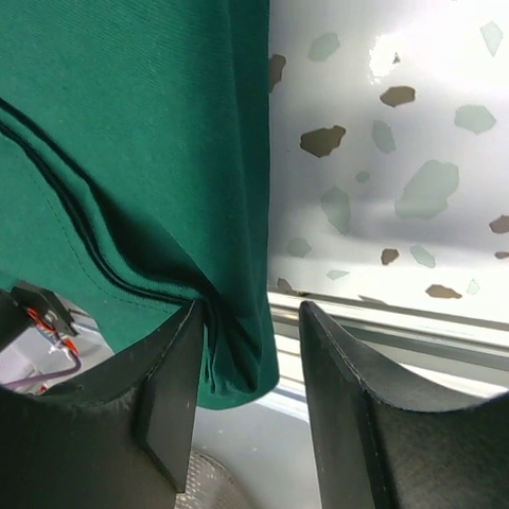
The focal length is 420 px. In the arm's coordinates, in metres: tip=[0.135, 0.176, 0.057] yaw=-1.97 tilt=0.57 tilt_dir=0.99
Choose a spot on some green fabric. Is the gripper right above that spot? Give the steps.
Green fabric: at (99, 175)
Where the gripper would land: (255, 305)
Offset right in the image ≈ -0.073 m
Offset up in the image ≈ 0.029 m
Image right, in the arm's axes = (cos(yaw), sin(yaw)) = (cos(-1.97), sin(-1.97)) = (-0.389, -0.921)
Image up, in the arm's axes = (-sin(yaw), cos(yaw)) = (0.921, -0.389)
Move = offset right · image right + offset up · image up = -0.073 · (-0.389, -0.921) + 0.029 · (0.921, -0.389) = (0.055, 0.056) m
New position = tip + move = (0.135, 0.176) + (0.055, 0.056) = (0.190, 0.232) m
Length of the move = √(0.055² + 0.056²) = 0.078 m
Lined up (within 0.02 m)? 0.078 ≥ 0.02, so no
